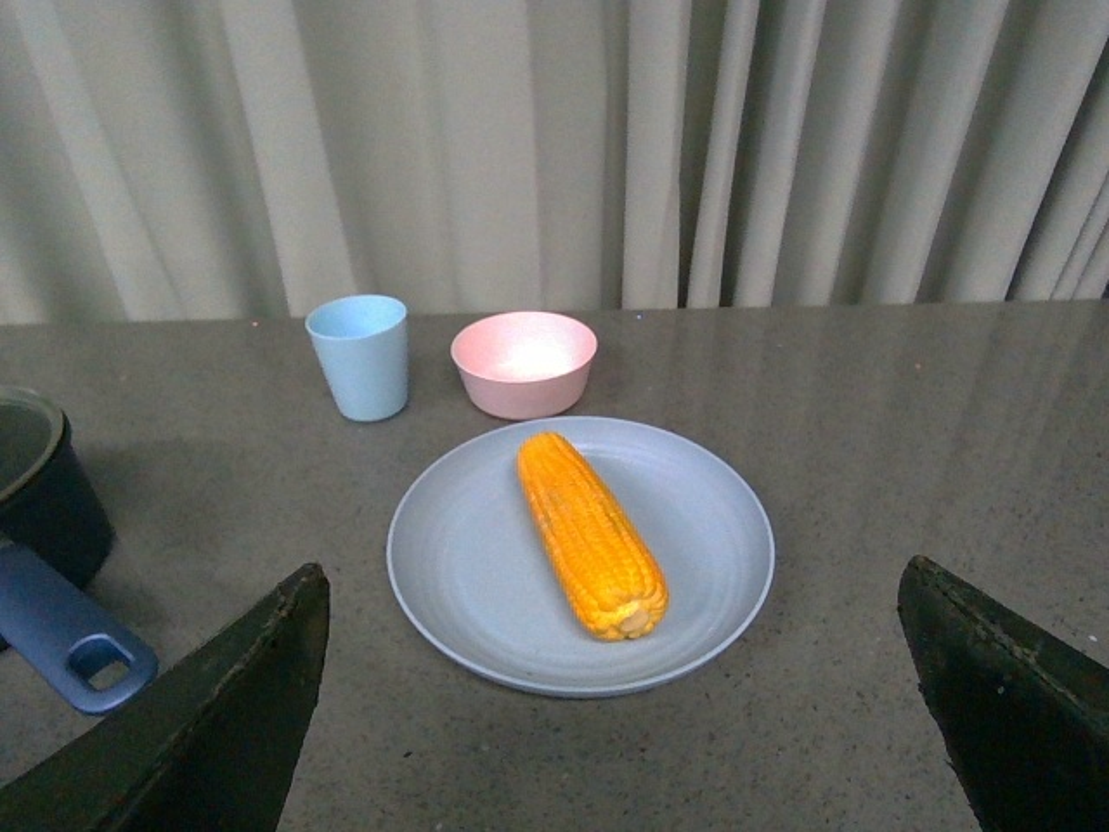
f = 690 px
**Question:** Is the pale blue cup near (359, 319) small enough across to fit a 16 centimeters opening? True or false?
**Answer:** true

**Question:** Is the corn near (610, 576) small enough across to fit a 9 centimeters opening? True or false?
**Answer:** true

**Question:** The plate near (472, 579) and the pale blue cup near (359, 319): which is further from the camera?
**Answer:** the pale blue cup

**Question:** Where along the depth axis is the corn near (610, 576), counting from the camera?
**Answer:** roughly 349 millimeters

